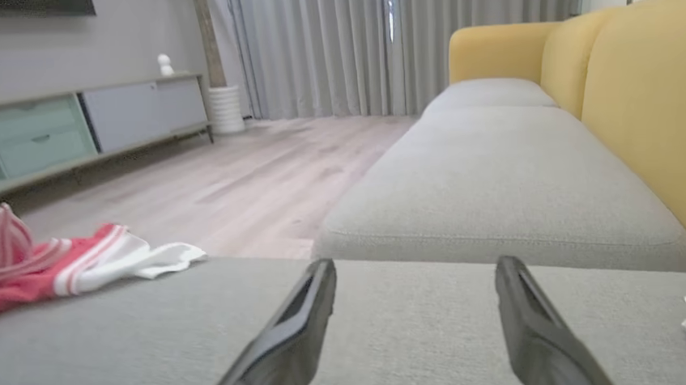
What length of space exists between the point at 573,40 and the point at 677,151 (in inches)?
44.45

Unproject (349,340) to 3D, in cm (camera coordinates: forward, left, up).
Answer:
(28.5, -0.4, -10.9)

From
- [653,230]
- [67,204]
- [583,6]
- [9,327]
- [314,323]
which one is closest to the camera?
[314,323]

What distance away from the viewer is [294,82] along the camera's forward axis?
12.907 feet

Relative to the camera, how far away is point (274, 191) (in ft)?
6.337

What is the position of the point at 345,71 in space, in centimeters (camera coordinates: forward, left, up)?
(375.1, -3.6, 107.3)

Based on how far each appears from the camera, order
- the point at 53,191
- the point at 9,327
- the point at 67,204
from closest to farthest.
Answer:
the point at 9,327, the point at 67,204, the point at 53,191

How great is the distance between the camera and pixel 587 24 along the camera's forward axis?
140.3cm

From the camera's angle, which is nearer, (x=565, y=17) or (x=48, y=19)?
(x=48, y=19)

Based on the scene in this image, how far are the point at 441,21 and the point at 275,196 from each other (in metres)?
2.342

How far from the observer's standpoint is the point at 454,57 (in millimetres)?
2659

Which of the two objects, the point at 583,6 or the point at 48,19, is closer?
the point at 48,19

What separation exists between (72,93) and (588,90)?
2.325 meters

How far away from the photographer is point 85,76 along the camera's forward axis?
2670 millimetres

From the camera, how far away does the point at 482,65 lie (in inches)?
101.16

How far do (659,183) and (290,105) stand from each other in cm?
362.7

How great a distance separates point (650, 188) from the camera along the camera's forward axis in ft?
2.156

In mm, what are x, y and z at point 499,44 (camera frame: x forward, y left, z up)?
(2481, -976, 933)

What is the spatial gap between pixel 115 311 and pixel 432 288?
0.283 metres

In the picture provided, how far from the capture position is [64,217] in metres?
1.897

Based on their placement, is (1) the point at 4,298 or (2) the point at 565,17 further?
(2) the point at 565,17

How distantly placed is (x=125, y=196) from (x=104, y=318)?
6.341 feet

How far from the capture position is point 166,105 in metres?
2.764
